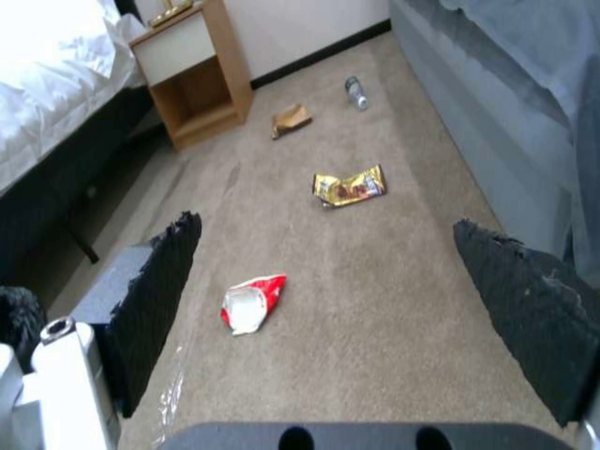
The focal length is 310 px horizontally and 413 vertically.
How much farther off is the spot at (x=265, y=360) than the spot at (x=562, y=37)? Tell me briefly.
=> Roughly 27.5 centimeters farther from the camera.
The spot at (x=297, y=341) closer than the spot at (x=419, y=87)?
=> yes
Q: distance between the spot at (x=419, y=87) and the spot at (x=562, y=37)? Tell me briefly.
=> roughly 82.9 centimeters
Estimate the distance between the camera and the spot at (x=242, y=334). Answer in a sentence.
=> I'd estimate 67.8 centimeters.
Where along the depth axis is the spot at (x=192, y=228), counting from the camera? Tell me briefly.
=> 11.5 centimeters.
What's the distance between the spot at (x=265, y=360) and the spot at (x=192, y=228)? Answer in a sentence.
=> My estimate is 54.0 centimeters.
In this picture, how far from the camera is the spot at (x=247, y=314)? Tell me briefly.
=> Maybe 68.5 centimeters.
